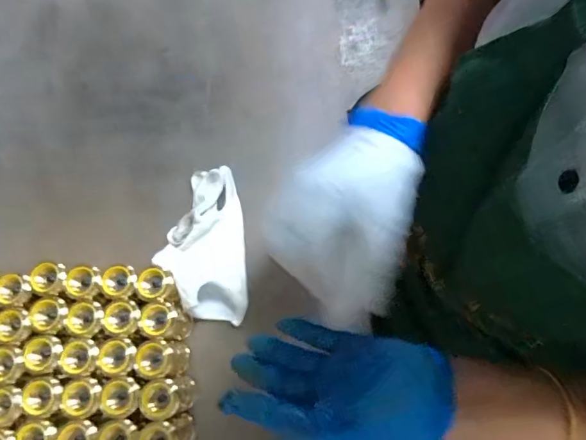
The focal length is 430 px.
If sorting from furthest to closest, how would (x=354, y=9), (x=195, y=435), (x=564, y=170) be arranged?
(x=354, y=9) > (x=195, y=435) > (x=564, y=170)

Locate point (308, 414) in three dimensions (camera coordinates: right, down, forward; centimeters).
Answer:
(1.0, 12.8, 28.2)

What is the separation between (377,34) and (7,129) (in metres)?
0.94

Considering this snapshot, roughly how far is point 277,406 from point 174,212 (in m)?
0.24

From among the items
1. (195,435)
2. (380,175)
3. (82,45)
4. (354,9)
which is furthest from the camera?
(354,9)

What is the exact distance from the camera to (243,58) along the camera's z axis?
49.4 cm

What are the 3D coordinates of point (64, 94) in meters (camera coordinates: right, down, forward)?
(-0.270, -0.148, 0.506)

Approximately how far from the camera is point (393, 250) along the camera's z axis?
274 mm

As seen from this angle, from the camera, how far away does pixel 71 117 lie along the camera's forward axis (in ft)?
1.62

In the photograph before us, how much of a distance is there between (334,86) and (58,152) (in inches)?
12.47

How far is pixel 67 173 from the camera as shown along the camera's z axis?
46.8 centimetres

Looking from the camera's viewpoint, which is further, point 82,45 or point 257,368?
point 82,45

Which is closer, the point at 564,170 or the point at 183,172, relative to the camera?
the point at 564,170

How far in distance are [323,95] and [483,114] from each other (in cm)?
25.5

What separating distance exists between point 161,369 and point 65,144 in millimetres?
281

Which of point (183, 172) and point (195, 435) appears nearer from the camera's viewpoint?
point (195, 435)

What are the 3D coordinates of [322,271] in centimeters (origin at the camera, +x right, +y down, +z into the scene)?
(1.9, 3.3, 27.5)

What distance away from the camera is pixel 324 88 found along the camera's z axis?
19.35 inches

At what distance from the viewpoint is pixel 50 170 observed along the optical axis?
46.8cm

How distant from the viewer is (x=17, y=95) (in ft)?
1.65

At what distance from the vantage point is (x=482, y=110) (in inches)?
10.26

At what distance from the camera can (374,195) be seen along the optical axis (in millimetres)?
278

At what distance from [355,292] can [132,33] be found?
1.412 ft
